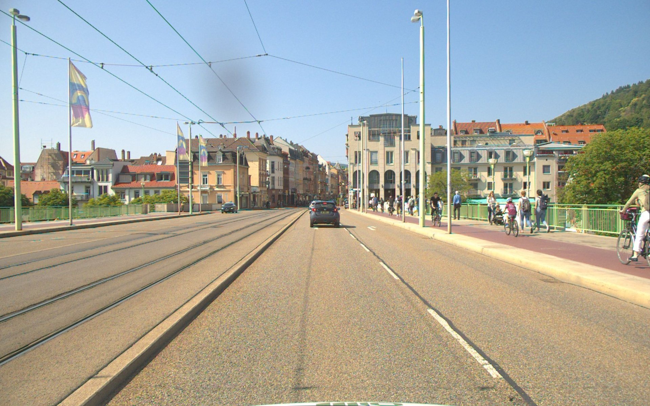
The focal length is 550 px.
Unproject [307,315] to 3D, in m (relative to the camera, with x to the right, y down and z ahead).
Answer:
(-0.31, 1.46, 7.22)

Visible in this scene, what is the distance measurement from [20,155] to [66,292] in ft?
75.3

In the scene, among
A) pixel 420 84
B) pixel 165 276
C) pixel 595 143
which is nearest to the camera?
pixel 165 276

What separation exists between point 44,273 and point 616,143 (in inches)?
2455

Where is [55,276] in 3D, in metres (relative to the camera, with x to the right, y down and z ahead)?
(-5.28, 1.42, 10.50)

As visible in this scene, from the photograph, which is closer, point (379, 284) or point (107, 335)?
point (107, 335)

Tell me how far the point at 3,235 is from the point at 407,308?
24.4 metres

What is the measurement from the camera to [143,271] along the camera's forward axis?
1128cm

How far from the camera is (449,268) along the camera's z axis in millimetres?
12434

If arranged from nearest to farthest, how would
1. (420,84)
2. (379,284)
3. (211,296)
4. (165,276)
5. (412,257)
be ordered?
(211,296), (379,284), (165,276), (412,257), (420,84)

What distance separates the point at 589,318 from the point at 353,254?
8671mm

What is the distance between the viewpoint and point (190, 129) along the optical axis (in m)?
66.7

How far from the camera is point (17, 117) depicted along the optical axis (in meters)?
28.0

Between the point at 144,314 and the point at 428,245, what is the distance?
13.4 meters

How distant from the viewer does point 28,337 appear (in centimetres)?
583

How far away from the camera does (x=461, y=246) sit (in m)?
18.5

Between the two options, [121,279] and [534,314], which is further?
[121,279]

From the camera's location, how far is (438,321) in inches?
271

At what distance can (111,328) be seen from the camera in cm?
613

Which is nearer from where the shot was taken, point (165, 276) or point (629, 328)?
point (629, 328)

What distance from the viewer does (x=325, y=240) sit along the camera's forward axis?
2121 cm

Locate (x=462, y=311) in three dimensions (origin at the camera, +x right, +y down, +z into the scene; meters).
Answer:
(1.86, 1.49, 7.68)

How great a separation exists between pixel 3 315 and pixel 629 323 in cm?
790
